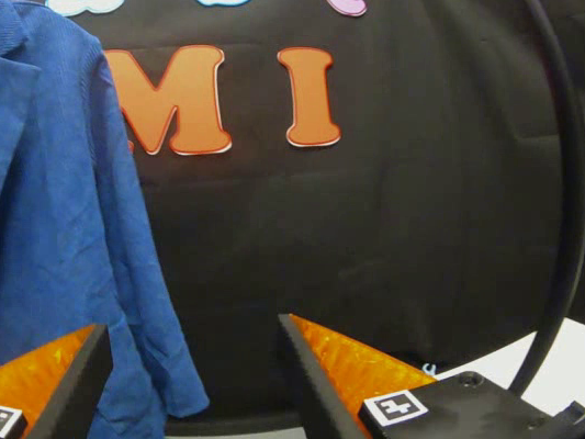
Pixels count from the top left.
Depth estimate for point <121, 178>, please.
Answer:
roughly 36.6 cm
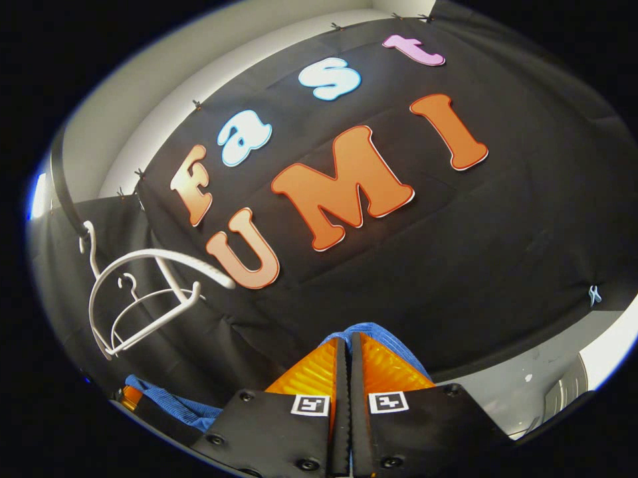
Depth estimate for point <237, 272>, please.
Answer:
roughly 81.1 cm
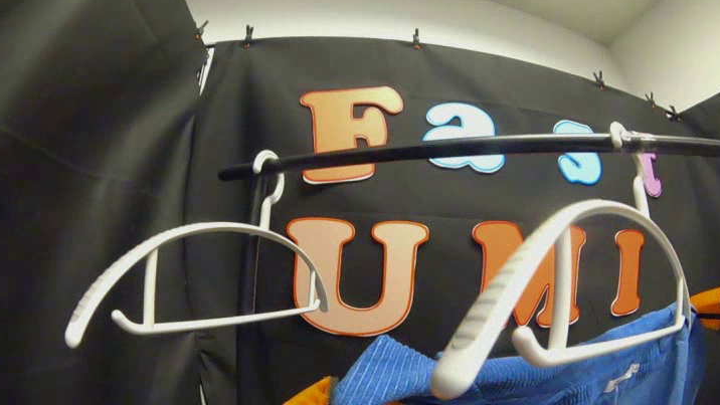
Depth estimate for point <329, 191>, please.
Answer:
roughly 73.7 cm
